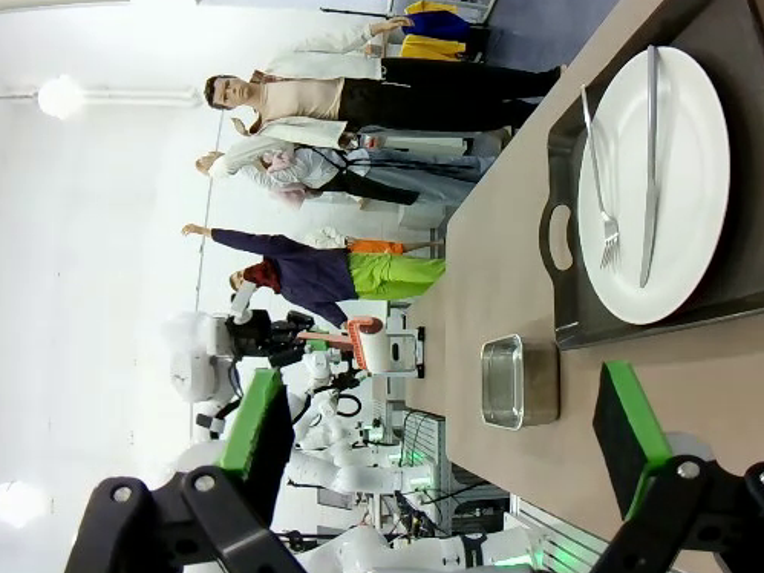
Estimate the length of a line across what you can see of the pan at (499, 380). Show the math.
Actual size: about 12.1 cm
Opposite edges: (520, 336), (520, 428)
Size in pixels = 428 - 336 = 92 px
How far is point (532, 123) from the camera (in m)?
0.878
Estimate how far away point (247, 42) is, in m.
4.377
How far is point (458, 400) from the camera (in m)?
1.190
